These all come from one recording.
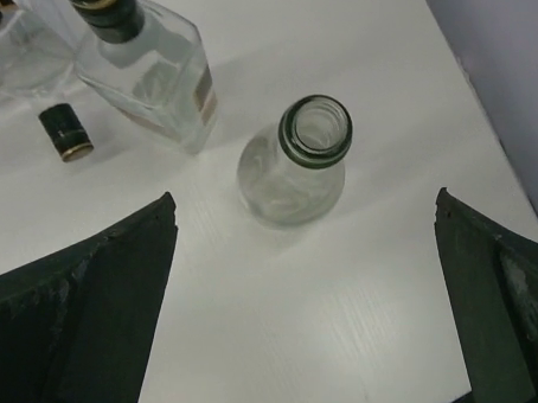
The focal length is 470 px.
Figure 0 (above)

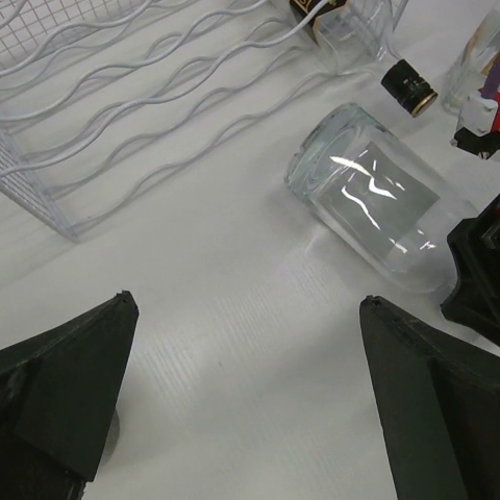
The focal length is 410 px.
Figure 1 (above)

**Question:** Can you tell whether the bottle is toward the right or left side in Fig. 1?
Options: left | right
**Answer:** right

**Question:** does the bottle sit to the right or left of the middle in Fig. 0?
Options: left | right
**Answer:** left

